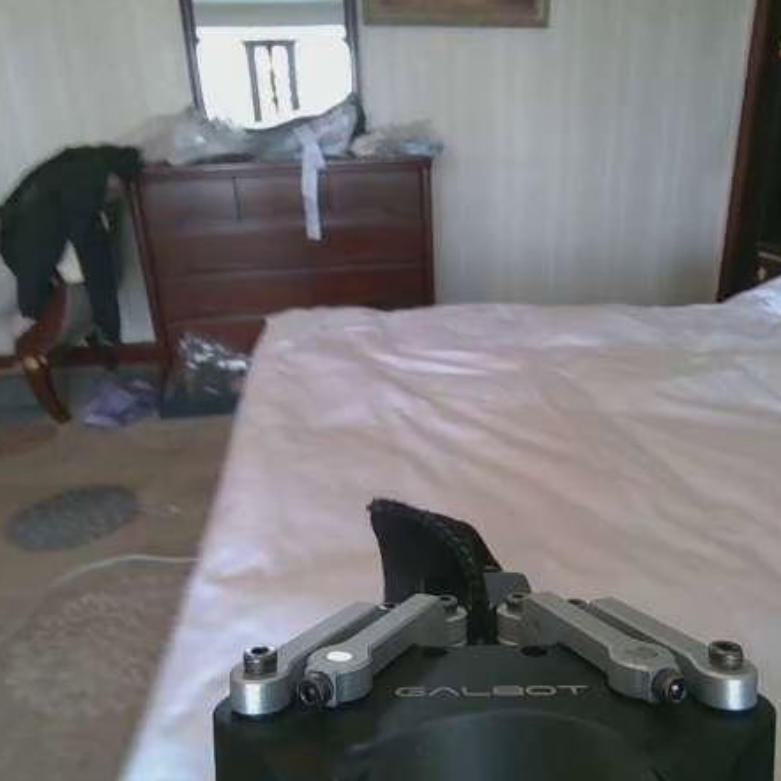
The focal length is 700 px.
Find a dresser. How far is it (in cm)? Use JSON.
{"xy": [288, 241], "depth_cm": 277.7}
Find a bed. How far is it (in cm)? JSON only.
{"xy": [606, 453], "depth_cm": 82.7}
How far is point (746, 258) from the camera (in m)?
3.48
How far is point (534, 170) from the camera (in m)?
3.30
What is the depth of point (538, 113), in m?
3.20
